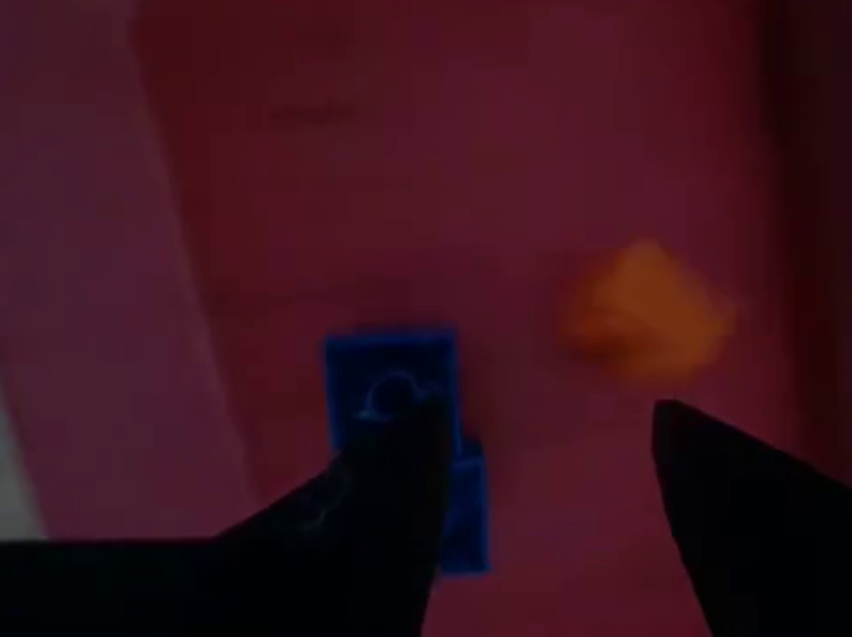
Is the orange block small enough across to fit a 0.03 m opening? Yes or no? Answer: No
